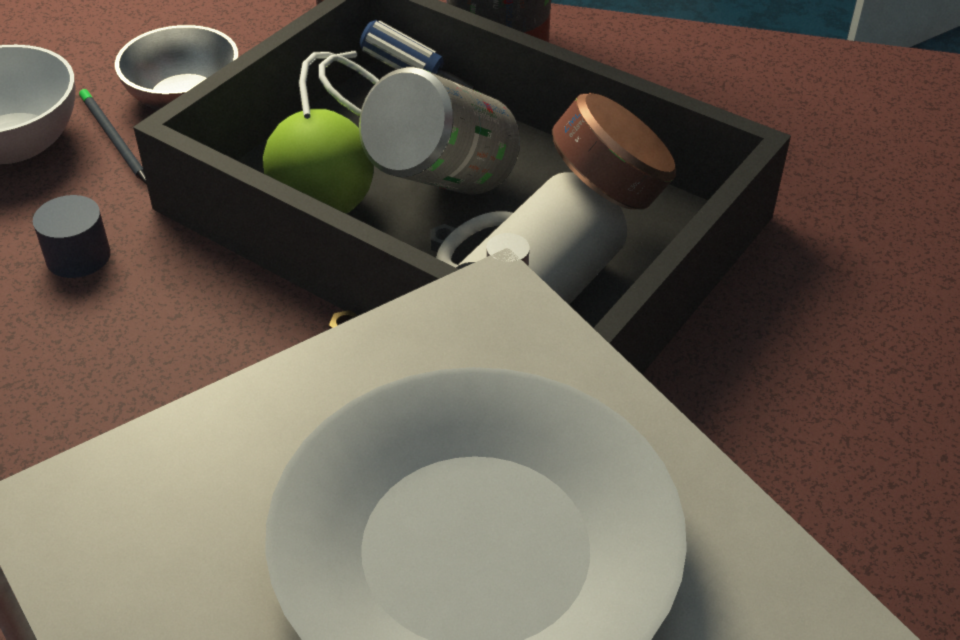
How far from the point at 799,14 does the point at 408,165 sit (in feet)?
5.528

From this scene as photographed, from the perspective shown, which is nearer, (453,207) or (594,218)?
(594,218)

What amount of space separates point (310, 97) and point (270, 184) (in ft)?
0.656

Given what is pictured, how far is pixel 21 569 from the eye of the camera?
0.451 meters

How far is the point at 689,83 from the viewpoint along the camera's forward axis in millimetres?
1048

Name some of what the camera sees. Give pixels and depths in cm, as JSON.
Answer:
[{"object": "plate", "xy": [475, 516], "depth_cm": 46.4}, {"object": "cylinder", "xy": [72, 236], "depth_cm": 85.2}]

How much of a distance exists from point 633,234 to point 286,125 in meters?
0.260

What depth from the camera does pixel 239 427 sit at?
1.635 feet

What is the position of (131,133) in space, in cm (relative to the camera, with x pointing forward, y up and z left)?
(99.5, 14.8, 27.7)

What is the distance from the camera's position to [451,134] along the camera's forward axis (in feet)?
2.723

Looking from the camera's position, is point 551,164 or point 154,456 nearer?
point 154,456

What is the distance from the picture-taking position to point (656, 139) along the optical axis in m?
0.866

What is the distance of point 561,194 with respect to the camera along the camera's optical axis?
83.1 centimetres

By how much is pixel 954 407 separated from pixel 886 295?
10.4cm

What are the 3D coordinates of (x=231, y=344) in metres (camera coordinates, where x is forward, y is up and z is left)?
(0.832, -0.016, 0.165)

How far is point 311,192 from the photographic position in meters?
0.868

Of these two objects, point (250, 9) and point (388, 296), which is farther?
point (250, 9)

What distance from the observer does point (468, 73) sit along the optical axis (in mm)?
1006
